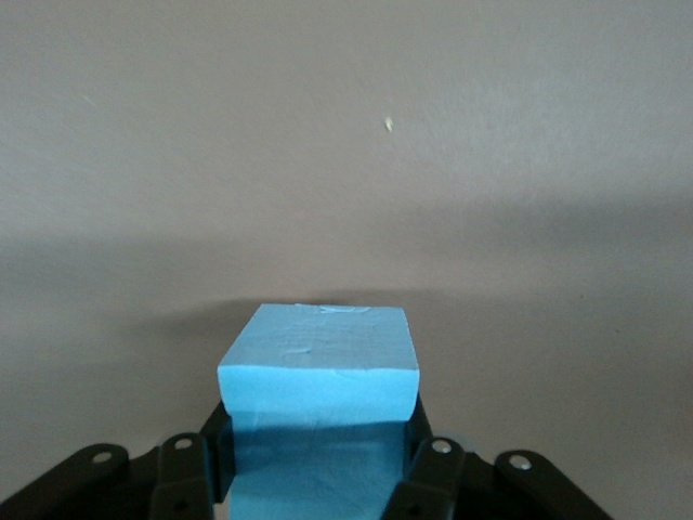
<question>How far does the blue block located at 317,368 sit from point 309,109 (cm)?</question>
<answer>13.0 cm or so.</answer>
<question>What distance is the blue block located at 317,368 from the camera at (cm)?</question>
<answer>12.6 cm or so.</answer>
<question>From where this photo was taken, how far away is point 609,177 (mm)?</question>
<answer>About 224 mm.</answer>
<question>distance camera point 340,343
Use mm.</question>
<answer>144 mm from the camera.</answer>
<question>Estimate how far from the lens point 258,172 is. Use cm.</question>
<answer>Close to 20.3 cm.</answer>
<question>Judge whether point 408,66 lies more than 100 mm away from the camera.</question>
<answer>yes</answer>
